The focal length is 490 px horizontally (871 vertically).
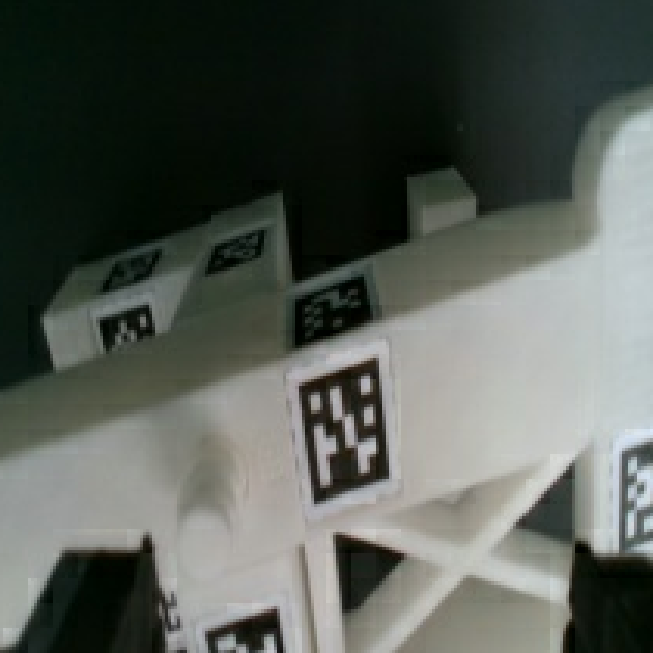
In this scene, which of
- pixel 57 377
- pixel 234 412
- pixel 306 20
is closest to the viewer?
pixel 234 412

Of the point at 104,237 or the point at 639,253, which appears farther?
the point at 104,237

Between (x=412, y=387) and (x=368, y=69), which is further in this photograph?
(x=368, y=69)

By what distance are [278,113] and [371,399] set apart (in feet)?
0.351

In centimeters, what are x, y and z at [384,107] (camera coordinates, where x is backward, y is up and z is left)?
(-20.3, 5.1, -2.4)

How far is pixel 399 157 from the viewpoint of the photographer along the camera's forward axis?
0.682 feet

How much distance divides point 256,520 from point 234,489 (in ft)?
0.043

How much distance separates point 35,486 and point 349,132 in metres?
0.135

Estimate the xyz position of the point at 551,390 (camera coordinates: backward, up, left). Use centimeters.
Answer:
(-12.2, -0.9, -5.6)

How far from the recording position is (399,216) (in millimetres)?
214

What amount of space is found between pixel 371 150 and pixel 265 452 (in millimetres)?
110

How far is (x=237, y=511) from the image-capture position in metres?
0.113

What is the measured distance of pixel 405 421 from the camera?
0.121 meters

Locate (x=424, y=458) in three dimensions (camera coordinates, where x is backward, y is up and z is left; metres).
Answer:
(-0.123, -0.019, -0.025)

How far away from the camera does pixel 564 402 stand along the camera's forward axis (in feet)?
0.404

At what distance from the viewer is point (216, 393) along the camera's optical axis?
11.7 cm

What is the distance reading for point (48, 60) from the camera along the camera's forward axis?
19.5cm

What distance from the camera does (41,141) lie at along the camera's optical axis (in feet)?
0.662

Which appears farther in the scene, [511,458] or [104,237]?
[104,237]

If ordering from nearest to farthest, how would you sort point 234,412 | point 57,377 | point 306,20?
1. point 234,412
2. point 57,377
3. point 306,20

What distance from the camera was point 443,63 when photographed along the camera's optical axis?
0.658 feet

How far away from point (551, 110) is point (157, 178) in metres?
0.166

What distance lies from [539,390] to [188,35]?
0.490 ft
